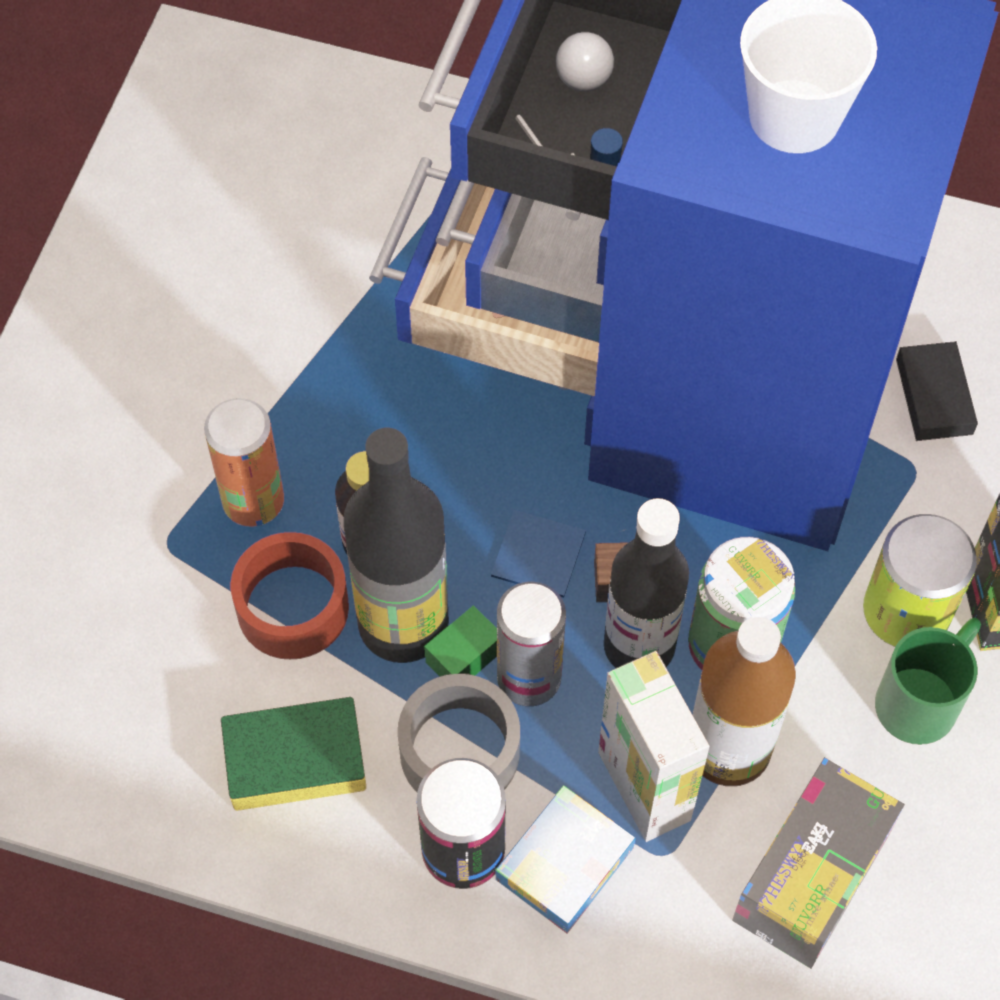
(1) Where along the depth axis is the ball located at (584, 61), counting from the camera? A rough figure will do.
Solution: Roughly 1.5 m.
(2) Where along the depth axis is the block located at (463, 645), counting from the camera? A rough figure will do.
Solution: Roughly 1.7 m.
(3) Where along the depth axis is the sponge located at (293, 753), counting from the camera? A rough figure will do.
Solution: Roughly 1.7 m.
